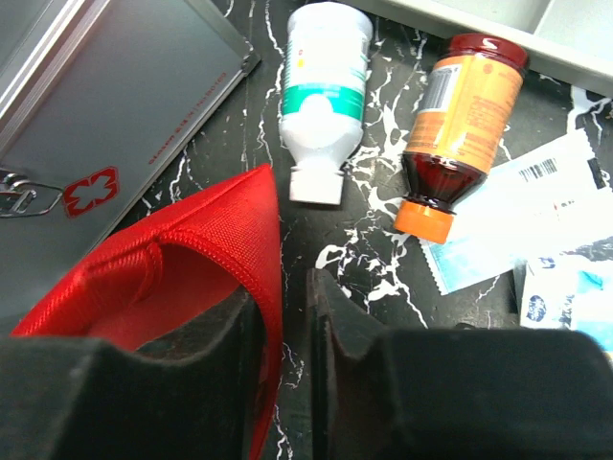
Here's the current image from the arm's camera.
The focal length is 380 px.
What is the longest dimension of the brown bottle at (475, 80)? Use centimeters. Leave out the unit.
Answer: 9.8
Is the breadth of the brown bottle at (475, 80) smaller than 10 centimetres?
Answer: Yes
